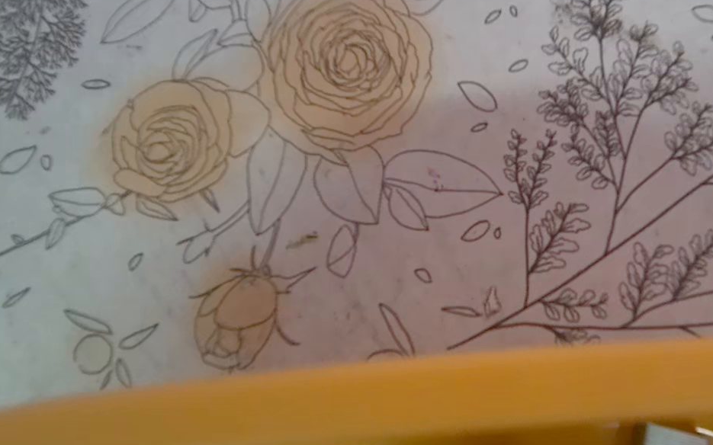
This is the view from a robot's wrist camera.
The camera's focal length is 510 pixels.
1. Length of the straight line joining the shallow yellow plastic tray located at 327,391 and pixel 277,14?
About 10.1 cm, straight-line.
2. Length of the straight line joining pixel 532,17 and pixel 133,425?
About 10.4 cm, straight-line.
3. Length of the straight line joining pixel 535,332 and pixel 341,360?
About 4.1 cm, straight-line.
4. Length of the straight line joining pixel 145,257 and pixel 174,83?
About 3.7 cm, straight-line.
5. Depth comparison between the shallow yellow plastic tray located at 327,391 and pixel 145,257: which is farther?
Pixel 145,257, by depth.
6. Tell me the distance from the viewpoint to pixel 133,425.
Close to 4.9 cm.
